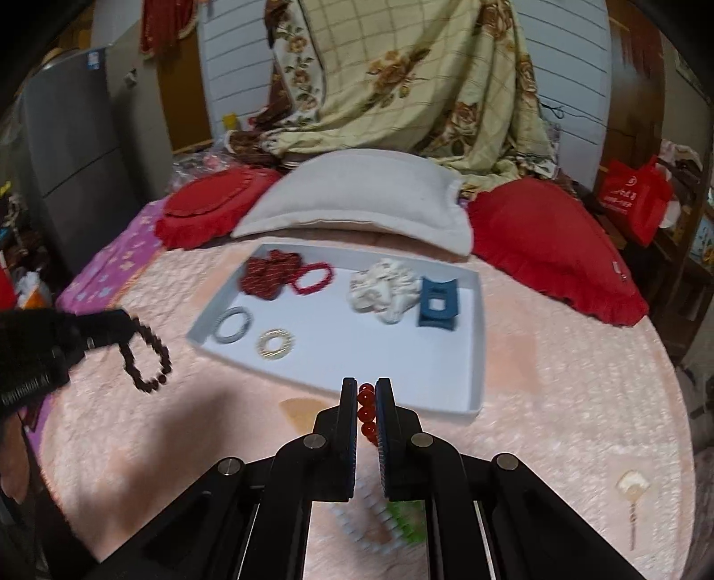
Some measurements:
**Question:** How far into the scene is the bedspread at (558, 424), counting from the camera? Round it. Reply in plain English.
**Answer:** That's 22 cm.

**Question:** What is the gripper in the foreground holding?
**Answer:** It is holding a string of shiny red beads between its jaws.

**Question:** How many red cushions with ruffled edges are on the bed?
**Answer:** Two

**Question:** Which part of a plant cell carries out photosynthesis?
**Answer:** The chloroplast

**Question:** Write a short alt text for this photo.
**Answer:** Robot grippers hold beaded bands over a bed where a white tray of hair ties and bracelets lies in front of pillows.

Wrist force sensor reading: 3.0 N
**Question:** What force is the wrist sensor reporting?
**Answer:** 3.0 N

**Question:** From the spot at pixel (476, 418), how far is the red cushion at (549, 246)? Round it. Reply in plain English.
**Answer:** It comes to 31 cm.

